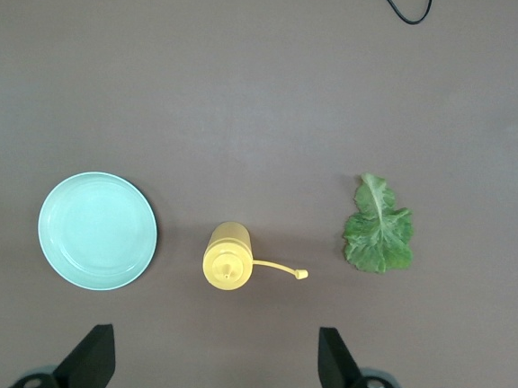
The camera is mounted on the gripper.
| jaw tips to the yellow squeeze bottle forward along the gripper's pointing direction | 10.1 inches |
